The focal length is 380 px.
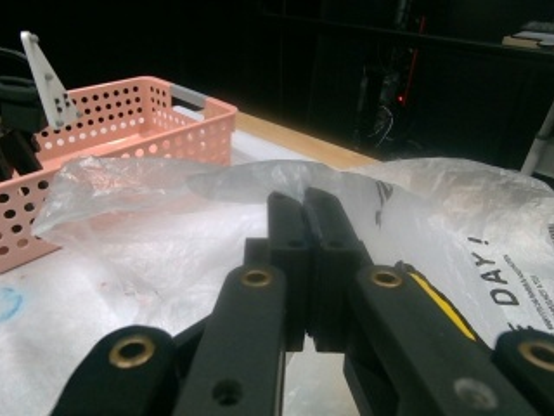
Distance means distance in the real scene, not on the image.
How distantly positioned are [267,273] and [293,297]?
0.01 meters

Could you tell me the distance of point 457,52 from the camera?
3.158 feet

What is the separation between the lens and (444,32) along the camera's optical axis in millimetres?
1827

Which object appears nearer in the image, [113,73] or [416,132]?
[113,73]

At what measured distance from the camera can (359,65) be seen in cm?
160.3

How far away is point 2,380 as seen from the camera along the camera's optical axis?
0.23 meters

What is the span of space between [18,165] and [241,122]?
1.244ft

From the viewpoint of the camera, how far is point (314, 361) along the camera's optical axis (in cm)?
24.7

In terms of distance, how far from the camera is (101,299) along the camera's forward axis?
29.4cm

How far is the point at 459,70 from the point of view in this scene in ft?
5.53

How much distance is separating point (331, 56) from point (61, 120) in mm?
1359

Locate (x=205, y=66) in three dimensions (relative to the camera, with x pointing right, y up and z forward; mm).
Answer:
(-261, 514, 1362)

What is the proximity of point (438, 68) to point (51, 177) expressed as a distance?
1.86m

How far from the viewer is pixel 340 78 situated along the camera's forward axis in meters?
1.58

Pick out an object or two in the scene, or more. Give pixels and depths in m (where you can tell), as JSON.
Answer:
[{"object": "plastic bag", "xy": [457, 208]}, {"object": "pink basket", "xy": [154, 122], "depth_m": 0.565}]

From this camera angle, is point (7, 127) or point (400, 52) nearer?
point (7, 127)

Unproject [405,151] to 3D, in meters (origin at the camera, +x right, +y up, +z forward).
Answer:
(0.678, 0.296, 1.992)

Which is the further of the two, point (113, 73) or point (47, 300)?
point (113, 73)
